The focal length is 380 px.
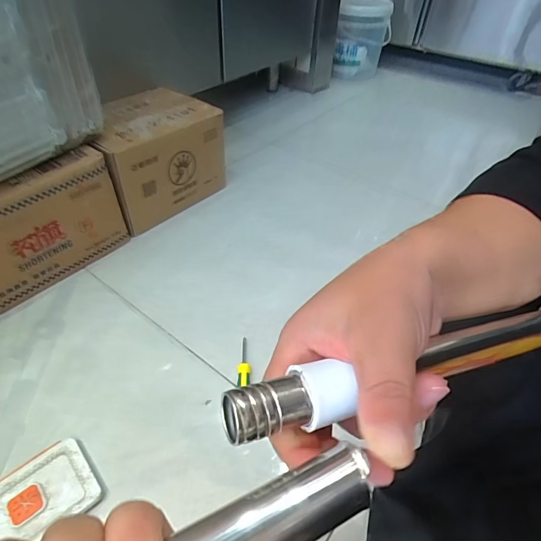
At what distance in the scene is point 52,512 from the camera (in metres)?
0.52

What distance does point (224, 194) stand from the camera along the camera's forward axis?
3.564 feet

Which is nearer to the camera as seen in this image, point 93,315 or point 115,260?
point 93,315

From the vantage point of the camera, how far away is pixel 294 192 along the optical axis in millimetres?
1170

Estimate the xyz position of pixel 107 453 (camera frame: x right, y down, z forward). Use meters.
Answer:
(-0.251, 0.281, 0.587)

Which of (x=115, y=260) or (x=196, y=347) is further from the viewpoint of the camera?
(x=115, y=260)

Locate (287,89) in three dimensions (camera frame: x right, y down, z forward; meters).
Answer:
(0.075, -0.810, 1.708)

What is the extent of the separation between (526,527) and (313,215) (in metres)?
0.90

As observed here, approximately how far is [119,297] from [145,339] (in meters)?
0.13

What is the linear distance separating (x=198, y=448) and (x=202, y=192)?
69.3 centimetres

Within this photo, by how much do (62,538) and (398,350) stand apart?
0.12 meters

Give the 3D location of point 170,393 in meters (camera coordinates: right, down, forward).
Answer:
(-0.173, 0.214, 0.664)

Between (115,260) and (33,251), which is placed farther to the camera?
(115,260)

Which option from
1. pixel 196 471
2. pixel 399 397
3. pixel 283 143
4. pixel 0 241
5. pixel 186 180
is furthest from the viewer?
pixel 283 143

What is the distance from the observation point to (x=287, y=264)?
3.000 feet

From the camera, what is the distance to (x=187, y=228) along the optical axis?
0.99 metres

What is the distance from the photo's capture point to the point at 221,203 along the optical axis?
107.0 cm

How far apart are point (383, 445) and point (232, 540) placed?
56mm

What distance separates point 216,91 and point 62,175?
80.0 centimetres

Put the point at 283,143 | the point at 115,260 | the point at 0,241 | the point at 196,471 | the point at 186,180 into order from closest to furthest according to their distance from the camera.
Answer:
the point at 196,471
the point at 0,241
the point at 115,260
the point at 186,180
the point at 283,143

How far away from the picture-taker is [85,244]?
2.775 ft

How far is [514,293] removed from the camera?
0.23 metres

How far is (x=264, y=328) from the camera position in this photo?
30.50 inches
